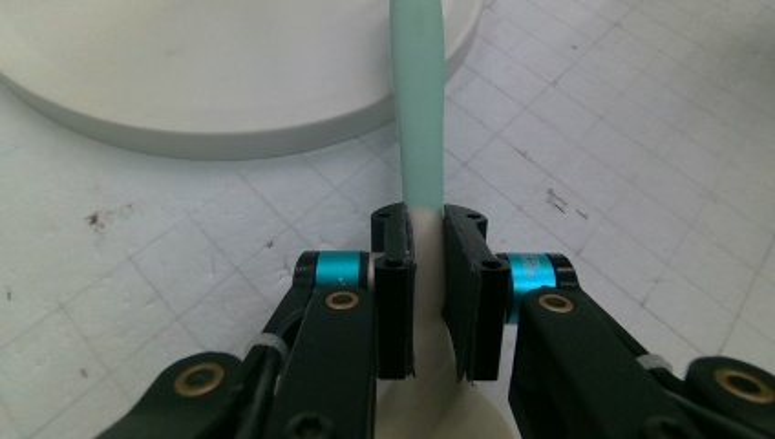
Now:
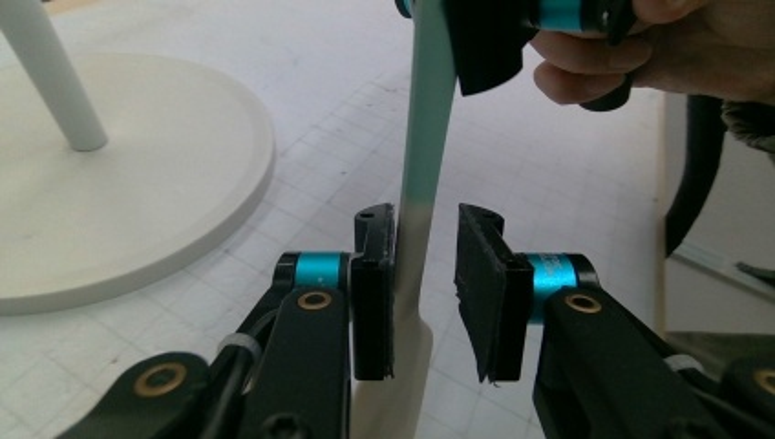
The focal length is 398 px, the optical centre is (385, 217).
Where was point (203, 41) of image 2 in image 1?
out of view
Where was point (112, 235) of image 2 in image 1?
[273, 70]
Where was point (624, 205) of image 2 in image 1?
out of view
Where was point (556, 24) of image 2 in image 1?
out of view
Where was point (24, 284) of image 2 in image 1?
[167, 114]
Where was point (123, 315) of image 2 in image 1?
[280, 184]
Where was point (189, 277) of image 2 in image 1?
[365, 149]
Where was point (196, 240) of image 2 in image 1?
[384, 99]
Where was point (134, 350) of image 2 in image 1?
[294, 234]
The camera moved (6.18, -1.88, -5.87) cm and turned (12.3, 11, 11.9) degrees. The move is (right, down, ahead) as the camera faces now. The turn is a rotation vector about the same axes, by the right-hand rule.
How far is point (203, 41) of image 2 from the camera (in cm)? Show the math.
Match in image 1: out of view, so can't triangulate
Depth ≈ 34.2 cm
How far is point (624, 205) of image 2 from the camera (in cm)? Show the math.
Match in image 1: out of view, so can't triangulate
Depth ≈ 27.7 cm
